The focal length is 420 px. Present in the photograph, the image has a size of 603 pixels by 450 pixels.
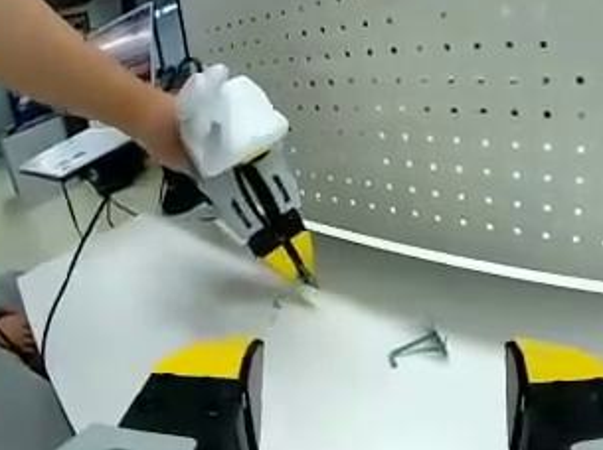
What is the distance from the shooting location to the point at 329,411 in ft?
0.89

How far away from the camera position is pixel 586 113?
0.757 feet

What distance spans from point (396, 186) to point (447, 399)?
0.21 m

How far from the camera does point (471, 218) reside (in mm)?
345

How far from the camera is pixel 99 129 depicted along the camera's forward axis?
0.96m

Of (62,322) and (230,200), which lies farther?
(62,322)

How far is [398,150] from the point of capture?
368 mm

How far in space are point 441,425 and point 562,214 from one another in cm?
18.4

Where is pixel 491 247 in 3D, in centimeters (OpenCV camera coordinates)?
(16.6, 2.4, 34.5)

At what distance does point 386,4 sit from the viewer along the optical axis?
301 mm

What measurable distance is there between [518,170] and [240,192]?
229 mm

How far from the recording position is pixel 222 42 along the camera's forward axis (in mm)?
482

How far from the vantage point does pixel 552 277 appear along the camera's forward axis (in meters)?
0.31

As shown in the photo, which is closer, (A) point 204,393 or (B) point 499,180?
(A) point 204,393

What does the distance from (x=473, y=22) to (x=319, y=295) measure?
27.6 centimetres

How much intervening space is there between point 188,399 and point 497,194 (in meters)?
0.30

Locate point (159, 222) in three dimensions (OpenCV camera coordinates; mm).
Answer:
(-229, 2, 646)

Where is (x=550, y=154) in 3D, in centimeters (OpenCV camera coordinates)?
(18.2, -4.7, 26.5)

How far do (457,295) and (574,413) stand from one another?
0.29 meters

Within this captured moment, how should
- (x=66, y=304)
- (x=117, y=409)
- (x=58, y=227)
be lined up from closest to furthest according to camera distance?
(x=117, y=409) → (x=66, y=304) → (x=58, y=227)

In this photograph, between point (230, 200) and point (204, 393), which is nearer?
point (204, 393)

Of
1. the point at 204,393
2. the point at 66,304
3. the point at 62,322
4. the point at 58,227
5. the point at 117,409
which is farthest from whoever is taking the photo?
the point at 58,227

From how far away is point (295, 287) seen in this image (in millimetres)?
419
